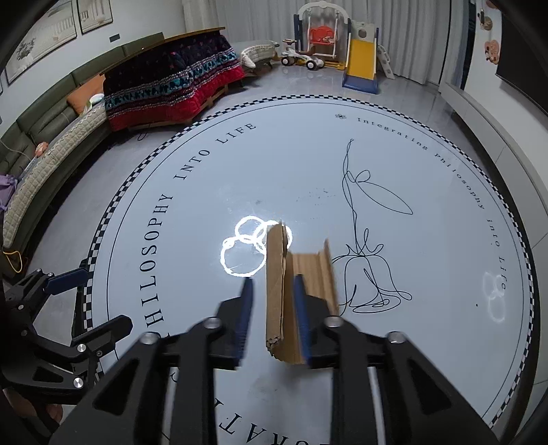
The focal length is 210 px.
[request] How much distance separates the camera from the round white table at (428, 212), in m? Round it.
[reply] Approximately 0.24 meters.
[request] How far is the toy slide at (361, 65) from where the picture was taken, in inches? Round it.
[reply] Its depth is about 68 inches.
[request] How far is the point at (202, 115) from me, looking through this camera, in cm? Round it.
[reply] 139 centimeters, roughly.
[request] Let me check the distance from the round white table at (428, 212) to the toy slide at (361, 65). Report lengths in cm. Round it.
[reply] They're about 257 centimeters apart.
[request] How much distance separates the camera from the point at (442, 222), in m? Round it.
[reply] The camera is 0.23 meters from the point at (442, 222).
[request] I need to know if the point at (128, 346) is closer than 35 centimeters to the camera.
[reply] Yes.
